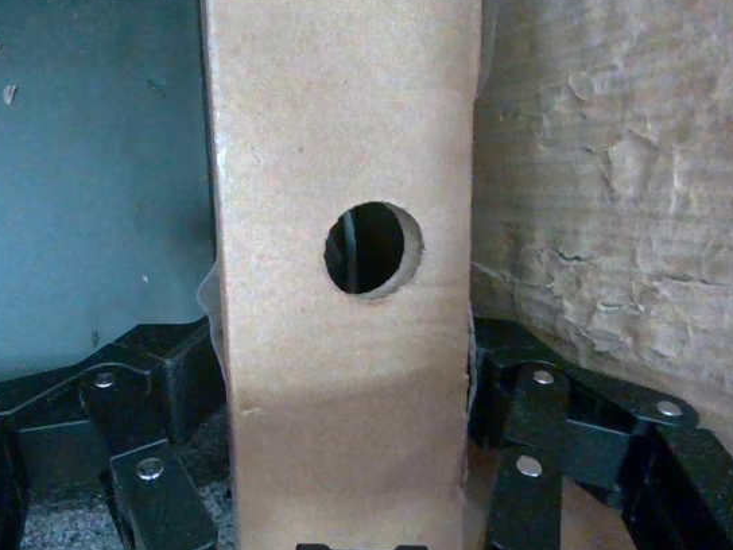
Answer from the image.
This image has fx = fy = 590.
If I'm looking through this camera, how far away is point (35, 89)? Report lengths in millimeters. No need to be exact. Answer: 227 mm or so.
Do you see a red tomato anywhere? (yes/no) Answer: no
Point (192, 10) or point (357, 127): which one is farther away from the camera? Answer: Probably point (192, 10).
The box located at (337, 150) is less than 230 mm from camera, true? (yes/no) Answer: yes
